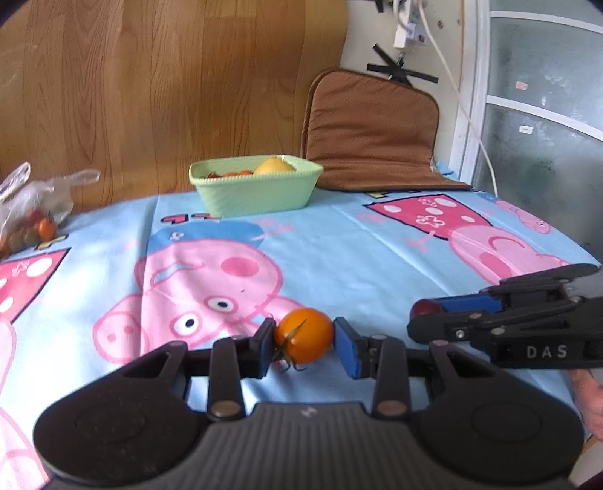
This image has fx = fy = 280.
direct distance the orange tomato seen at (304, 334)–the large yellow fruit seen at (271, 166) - 10 inches
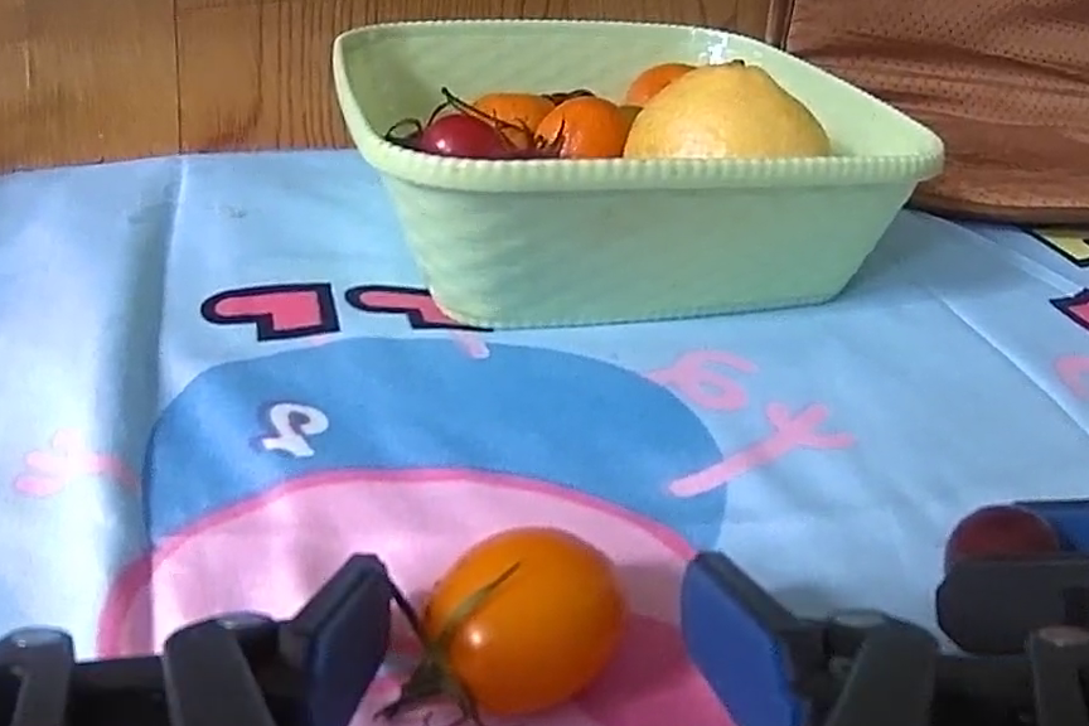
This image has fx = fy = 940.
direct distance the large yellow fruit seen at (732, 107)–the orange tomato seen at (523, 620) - 7 inches
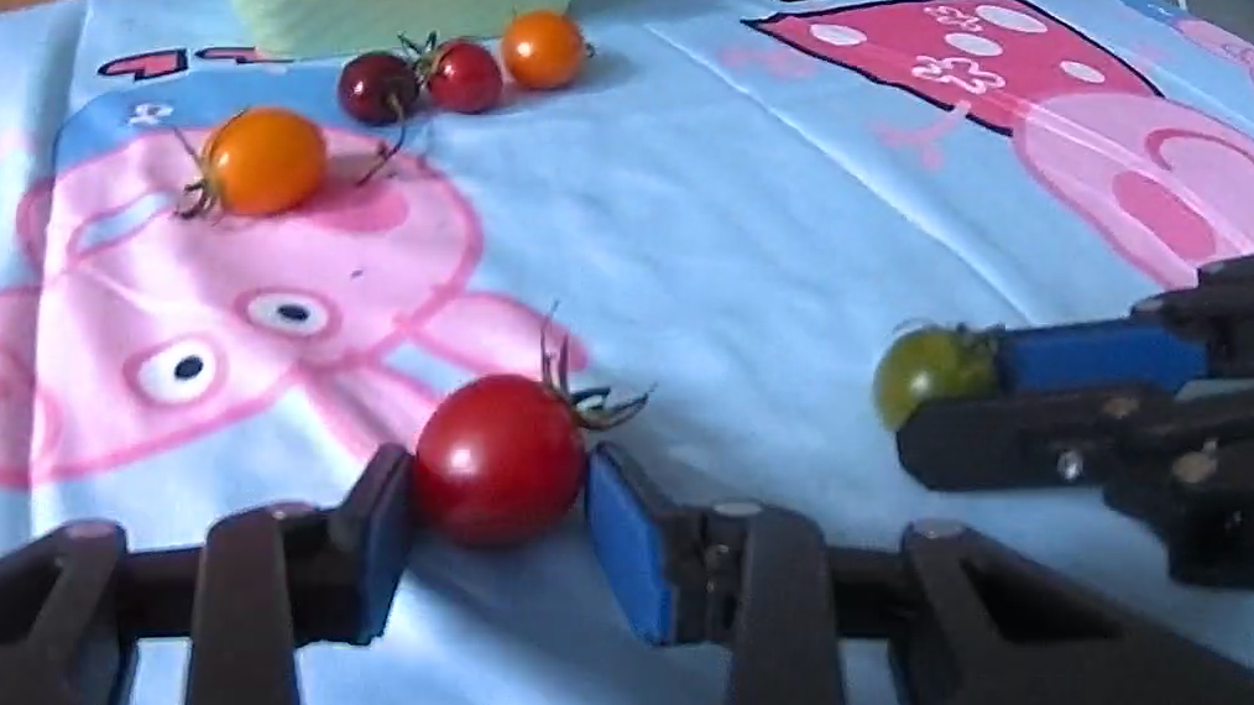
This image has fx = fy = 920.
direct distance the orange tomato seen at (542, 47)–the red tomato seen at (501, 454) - 8 inches
